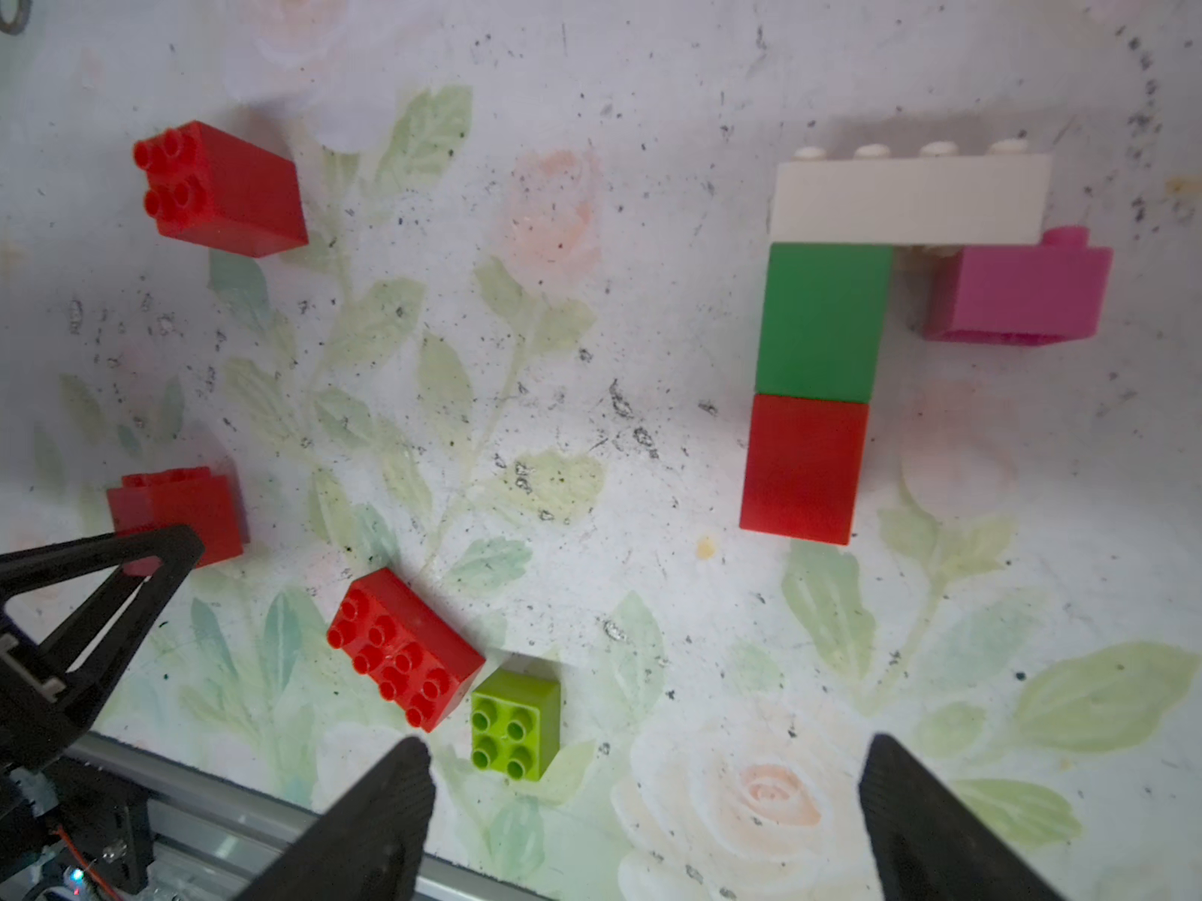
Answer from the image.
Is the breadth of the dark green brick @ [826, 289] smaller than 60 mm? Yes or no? yes
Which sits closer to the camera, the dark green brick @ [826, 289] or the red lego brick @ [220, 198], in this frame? dark green brick
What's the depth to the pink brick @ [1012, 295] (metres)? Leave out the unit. 0.126
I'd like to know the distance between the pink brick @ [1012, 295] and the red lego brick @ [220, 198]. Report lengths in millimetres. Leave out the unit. 266
